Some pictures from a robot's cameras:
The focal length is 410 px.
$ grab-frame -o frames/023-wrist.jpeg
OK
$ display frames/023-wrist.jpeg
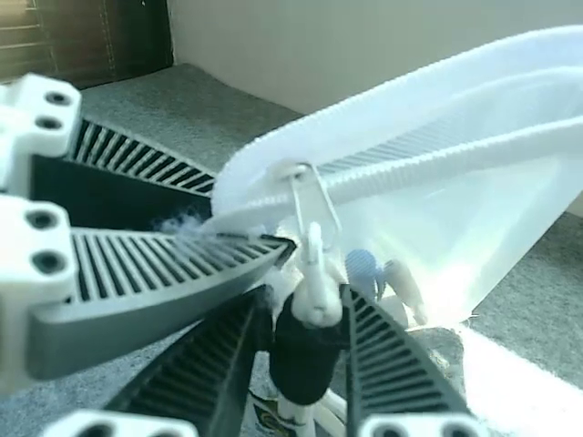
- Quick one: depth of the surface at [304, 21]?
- 53.6cm or so.
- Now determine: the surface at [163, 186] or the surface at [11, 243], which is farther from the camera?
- Looks like the surface at [163, 186].
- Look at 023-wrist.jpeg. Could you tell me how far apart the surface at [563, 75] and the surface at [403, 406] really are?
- Estimated: 10.0cm.
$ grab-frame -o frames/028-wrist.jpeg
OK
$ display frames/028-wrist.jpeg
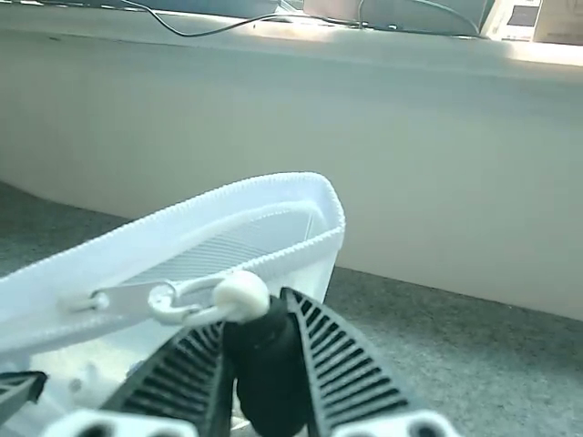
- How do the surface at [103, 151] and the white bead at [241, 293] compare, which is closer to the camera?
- It looks like the white bead at [241, 293] is nearer.
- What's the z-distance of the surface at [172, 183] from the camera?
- Depth: 53.4cm.
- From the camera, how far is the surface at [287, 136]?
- Around 46.8cm.
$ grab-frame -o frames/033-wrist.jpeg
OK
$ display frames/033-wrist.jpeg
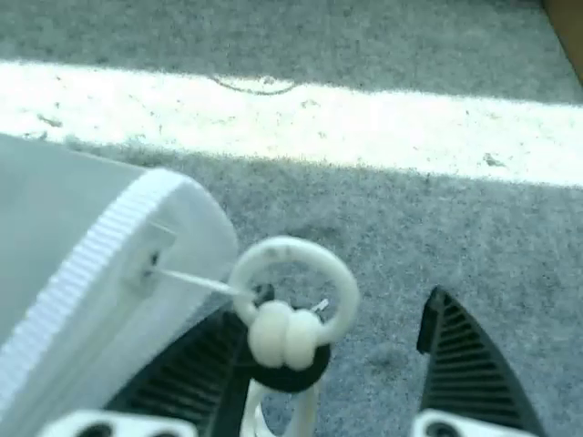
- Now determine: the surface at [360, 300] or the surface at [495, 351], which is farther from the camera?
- The surface at [360, 300] is farther.
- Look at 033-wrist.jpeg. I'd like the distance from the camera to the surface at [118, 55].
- About 26.9cm.
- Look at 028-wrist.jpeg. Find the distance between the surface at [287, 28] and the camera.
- I'd say 40.3cm.
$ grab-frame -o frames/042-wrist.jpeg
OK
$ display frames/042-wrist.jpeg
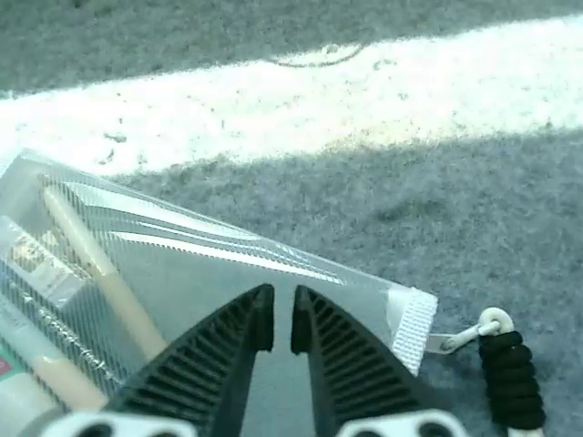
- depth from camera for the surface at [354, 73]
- Around 23.5cm.
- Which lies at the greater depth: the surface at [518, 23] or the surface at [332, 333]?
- That would be the surface at [518, 23].
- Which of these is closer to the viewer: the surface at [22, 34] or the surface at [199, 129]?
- That's the surface at [199, 129].
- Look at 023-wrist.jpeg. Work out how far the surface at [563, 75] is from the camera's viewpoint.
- 11.5cm, roughly.
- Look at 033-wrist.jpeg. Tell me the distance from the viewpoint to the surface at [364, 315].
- Estimated at 21.6cm.
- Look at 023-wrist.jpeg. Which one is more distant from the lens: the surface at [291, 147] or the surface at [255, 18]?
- The surface at [255, 18] sits farther back.
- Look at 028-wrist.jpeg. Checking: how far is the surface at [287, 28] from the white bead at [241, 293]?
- Best guess: 36.4cm.
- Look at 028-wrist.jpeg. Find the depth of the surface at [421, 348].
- Estimated at 39.0cm.
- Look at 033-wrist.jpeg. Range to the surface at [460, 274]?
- About 23.7cm.
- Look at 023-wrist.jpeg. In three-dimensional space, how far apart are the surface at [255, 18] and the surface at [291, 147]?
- My estimate is 54.5cm.
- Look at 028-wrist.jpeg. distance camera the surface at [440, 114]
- Roughly 41.2cm.
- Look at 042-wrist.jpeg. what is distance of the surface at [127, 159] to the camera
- Around 22.3cm.
